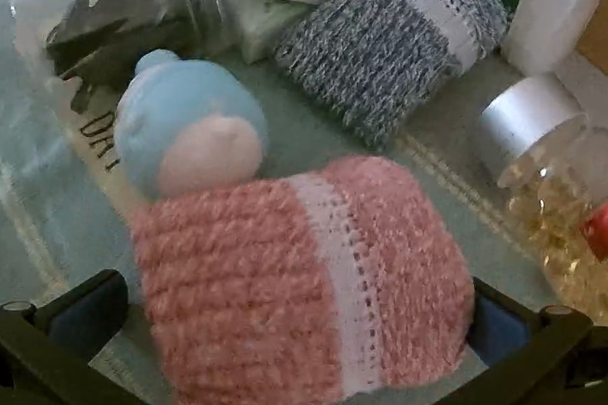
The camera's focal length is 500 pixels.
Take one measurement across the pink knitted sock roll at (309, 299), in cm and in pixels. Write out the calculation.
Real span ≈ 5.9 cm
Opposite edges: (282, 178), (334, 404)
Span in the image = √((334 − 282)² + (404 − 178)²) = 232 px
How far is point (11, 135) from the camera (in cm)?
17.9
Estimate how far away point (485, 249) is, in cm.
16.0
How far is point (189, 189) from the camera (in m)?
0.133
